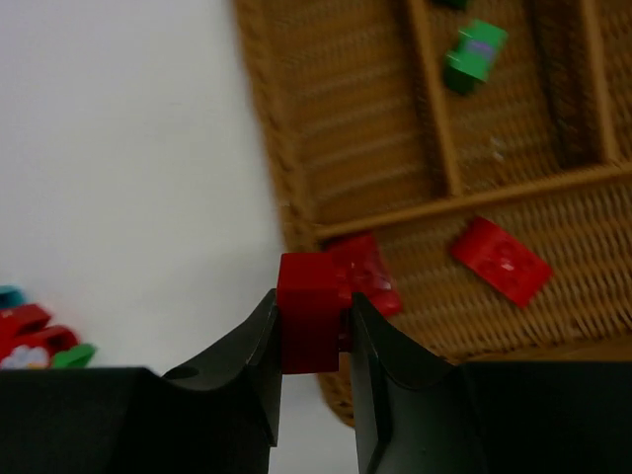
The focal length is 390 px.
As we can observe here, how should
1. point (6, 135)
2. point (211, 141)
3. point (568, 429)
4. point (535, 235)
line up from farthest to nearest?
point (6, 135)
point (211, 141)
point (535, 235)
point (568, 429)

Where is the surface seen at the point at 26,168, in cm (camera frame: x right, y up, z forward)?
(-24.5, 6.1, 31.7)

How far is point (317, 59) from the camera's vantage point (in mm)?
277

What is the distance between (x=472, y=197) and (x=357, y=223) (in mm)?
65

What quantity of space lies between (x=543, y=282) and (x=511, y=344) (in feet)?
0.161

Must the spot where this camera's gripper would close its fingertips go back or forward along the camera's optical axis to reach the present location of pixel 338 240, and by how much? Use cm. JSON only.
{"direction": "forward", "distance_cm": 11.0}

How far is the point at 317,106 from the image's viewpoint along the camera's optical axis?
0.279 meters

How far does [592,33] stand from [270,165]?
0.191 metres

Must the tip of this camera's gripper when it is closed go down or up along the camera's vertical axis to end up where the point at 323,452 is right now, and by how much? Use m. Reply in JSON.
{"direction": "down", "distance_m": 0.140}

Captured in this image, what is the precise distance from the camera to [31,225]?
1.046 ft

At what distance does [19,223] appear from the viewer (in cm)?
32.0

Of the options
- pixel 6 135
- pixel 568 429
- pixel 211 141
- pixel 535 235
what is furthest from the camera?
pixel 6 135

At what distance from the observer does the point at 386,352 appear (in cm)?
8.6

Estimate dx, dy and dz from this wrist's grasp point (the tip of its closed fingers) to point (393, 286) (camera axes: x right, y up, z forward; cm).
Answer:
(5.3, -1.0, 12.8)

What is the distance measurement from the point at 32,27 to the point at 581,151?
16.41 inches

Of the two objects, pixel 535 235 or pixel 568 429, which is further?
pixel 535 235

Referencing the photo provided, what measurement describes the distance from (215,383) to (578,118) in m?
0.258

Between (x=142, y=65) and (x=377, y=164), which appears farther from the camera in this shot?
(x=142, y=65)

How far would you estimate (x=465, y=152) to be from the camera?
0.268 metres

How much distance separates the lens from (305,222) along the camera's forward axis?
229mm

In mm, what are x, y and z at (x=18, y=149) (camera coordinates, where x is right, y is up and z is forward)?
(-252, 76, 317)

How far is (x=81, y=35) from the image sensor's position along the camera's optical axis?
1.002ft

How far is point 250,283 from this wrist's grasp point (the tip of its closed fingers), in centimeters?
15.8

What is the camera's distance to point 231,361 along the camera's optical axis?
81mm

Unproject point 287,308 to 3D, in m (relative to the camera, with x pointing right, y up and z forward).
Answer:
(-0.011, -0.021, 0.123)

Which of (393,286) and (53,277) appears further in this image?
(53,277)

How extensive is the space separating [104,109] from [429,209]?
264 millimetres
